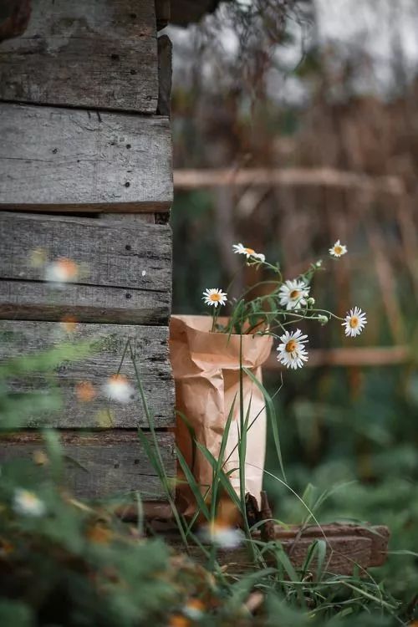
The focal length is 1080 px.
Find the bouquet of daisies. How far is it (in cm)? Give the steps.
Position in the image: (279, 308)
Opposite edges: (202, 298), (364, 317)
Span in the image = √((364 - 202)² + (317 - 298)²) = 163 px
Physical span ≈ 24.8 cm
Distance from the camera = focal length × physical span / span in the image = 1080 × 24.8 / 163 = 164.3 cm
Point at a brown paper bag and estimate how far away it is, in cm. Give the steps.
Position in the image: (216, 400)
Opposite edges: (208, 316), (238, 493)
Span in the image = √((238 - 208)² + (493 - 316)²) = 180 px
Physical span ≈ 27.4 cm
Distance from the camera = focal length × physical span / span in the image = 1080 × 27.4 / 180 = 164.4 cm
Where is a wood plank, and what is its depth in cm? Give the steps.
Position in the image: (299, 542)
Opposite edges: (131, 512), (387, 545)
Span in the image = √((387 - 131)² + (545 - 512)²) = 258 px
Physical span ≈ 40.8 cm
Distance from the camera = focal length × physical span / span in the image = 1080 × 40.8 / 258 = 170.8 cm
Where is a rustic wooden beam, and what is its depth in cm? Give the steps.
Position in the image: (288, 179)
Opposite edges: (174, 175), (403, 184)
Span in the image = √((403 - 174)² + (184 - 175)²) = 229 px
Physical span ≈ 71.9 cm
Distance from the camera = focal length × physical span / span in the image = 1080 × 71.9 / 229 = 339.1 cm
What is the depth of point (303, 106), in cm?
372.0
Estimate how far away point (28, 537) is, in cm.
126.6
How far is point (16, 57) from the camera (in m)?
1.572
